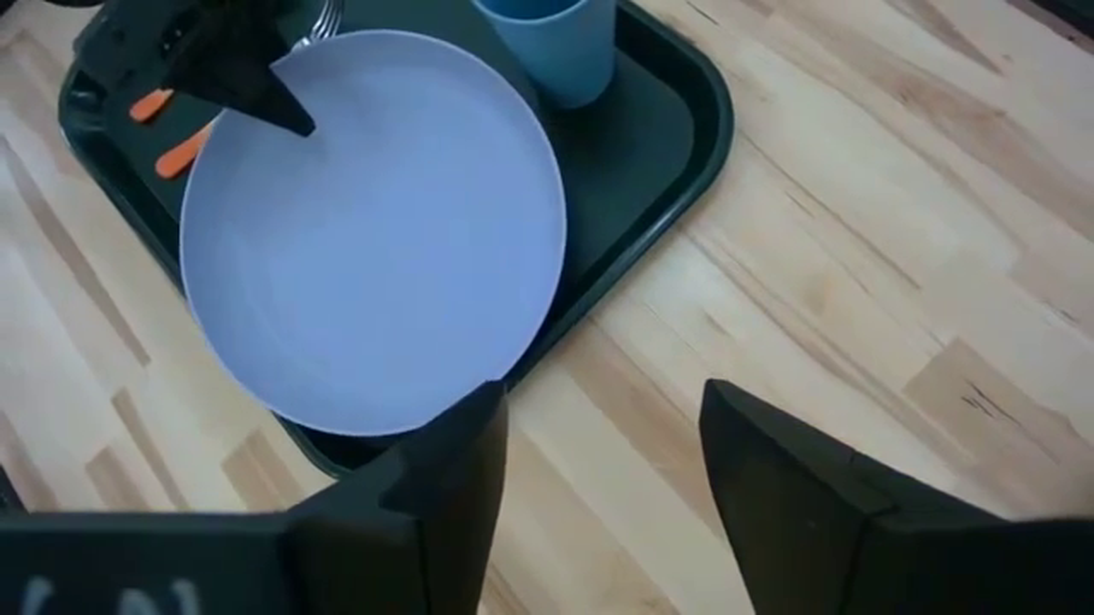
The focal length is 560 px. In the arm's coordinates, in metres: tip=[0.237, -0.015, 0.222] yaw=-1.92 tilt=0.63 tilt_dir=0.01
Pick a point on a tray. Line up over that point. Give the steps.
Tray: pixel (643, 144)
Going straight down, the gripper lands at: (667, 426)
Offset right in the image ≈ -0.008 m
Offset up in the image ≈ 0.185 m
Image right, in the arm's axes = (cos(yaw), sin(yaw)) = (cos(-1.92), sin(-1.92)) = (-0.342, -0.940)
Image up, in the arm's axes = (-sin(yaw), cos(yaw)) = (0.940, -0.342)
Move = offset right × image right + offset up × image up = -0.008 × (-0.342, -0.940) + 0.185 × (0.940, -0.342) = (0.177, -0.056) m
Target = tip + move = (0.237, -0.015) + (0.177, -0.056) = (0.414, -0.071) m
Length of the move = √(0.177² + (-0.056)²) = 0.186 m
Lined up before moving (within 0.02 m)? 0.186 ≥ 0.02, so no
